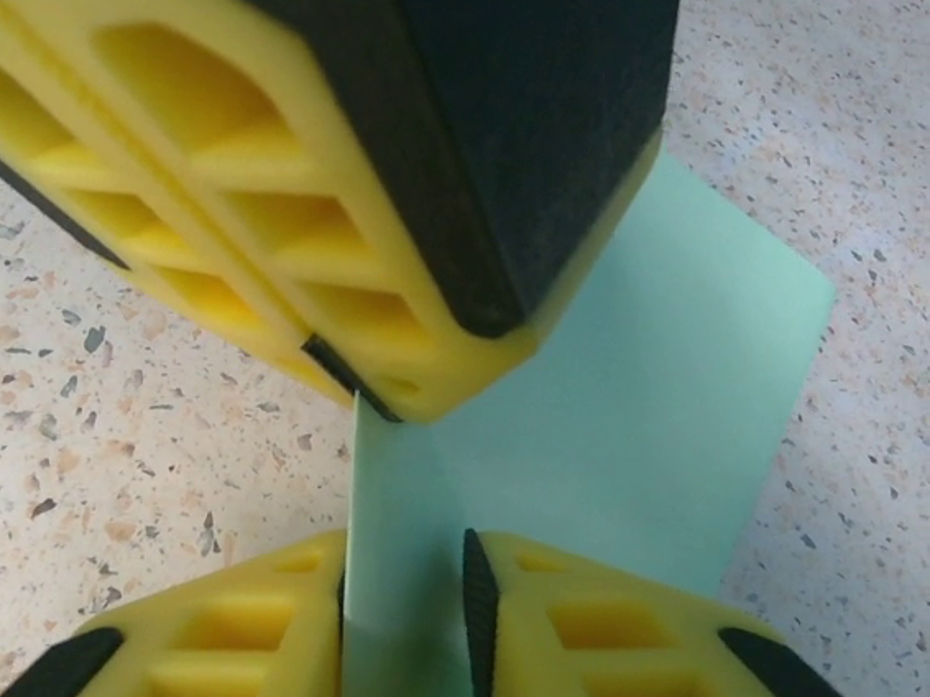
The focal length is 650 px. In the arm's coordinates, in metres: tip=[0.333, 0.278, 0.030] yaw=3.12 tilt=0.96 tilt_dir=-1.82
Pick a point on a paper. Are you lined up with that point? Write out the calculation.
Paper: pixel (651, 400)
Going straight down, the gripper lands at: (416, 562)
Error right in the image: about 0.057 m
Error up in the image: about 0.035 m
Image right, in the arm's axes = (cos(yaw), sin(yaw)) = (cos(3.12), sin(3.12)) = (-1.000, 0.022)
Image up, in the arm's axes = (-sin(yaw), cos(yaw)) = (-0.022, -1.000)
Move = error right * image right + error up * image up = 0.057 * (-1.000, 0.022) + 0.035 * (-0.022, -1.000) = (-0.058, -0.034) m
Target = tip + move = (0.333, 0.278) + (-0.058, -0.034) = (0.275, 0.244) m
Length of the move = sqrt((-0.058)^2 + (-0.034)^2) = 0.067 m
Lined up (within 0.02 m)? 0.067 >= 0.02, so no
